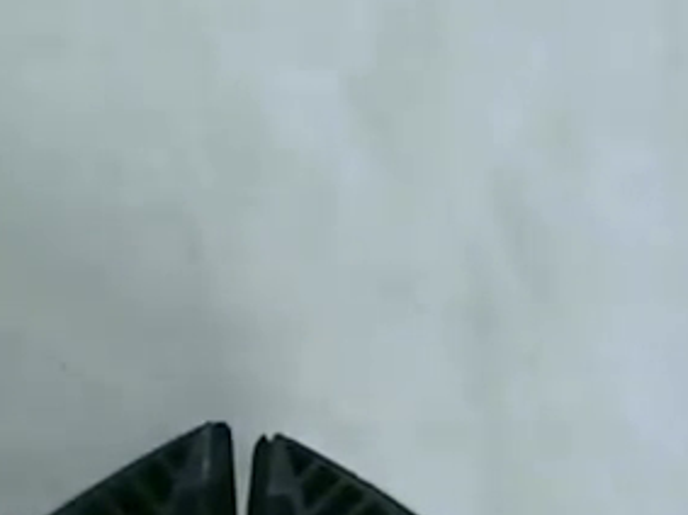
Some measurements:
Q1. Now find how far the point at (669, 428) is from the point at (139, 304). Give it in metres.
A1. It's about 0.062 m.

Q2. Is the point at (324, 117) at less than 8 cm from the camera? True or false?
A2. false

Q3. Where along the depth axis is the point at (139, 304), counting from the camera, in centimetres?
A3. Its depth is about 12.2 cm.

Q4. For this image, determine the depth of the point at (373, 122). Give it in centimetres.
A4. 11.7 cm.

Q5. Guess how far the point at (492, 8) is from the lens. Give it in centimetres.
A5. The point at (492, 8) sits about 11.4 cm away.

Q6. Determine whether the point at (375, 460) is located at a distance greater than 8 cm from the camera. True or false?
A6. true

